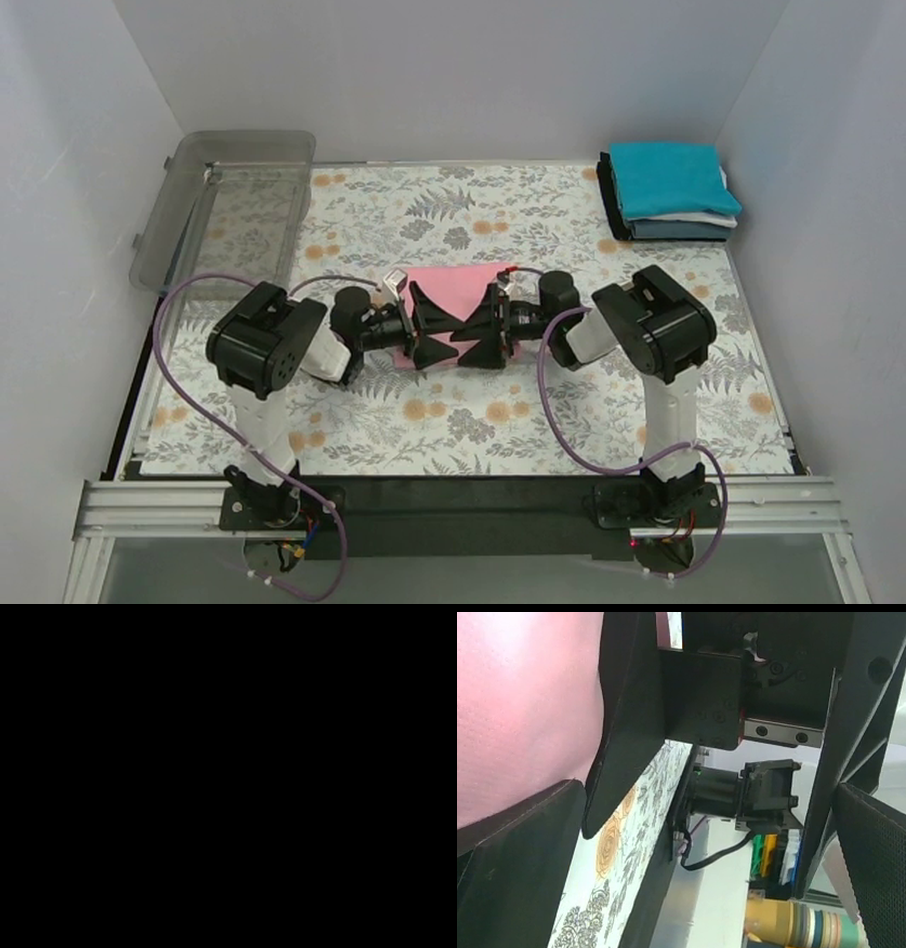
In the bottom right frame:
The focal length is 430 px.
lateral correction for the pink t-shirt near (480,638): left
